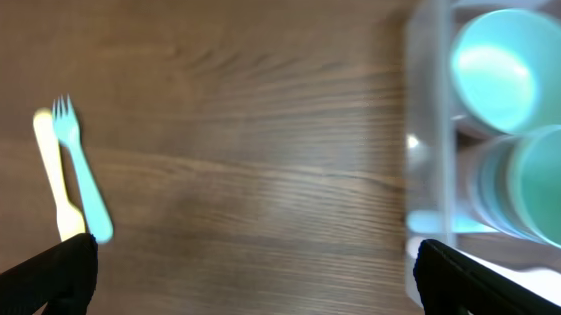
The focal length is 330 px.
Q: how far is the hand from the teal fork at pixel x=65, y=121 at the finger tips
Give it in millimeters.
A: 313 mm
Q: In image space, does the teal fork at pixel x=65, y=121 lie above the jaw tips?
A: yes
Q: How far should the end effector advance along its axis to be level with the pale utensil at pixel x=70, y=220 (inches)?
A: 7 in
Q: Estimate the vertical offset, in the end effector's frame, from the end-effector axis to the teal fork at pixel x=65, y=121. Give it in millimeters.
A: down 60 mm
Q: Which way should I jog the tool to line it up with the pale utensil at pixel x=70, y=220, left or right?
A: left
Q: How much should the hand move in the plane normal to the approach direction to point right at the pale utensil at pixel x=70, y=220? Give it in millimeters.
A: left 186 mm / down 142 mm
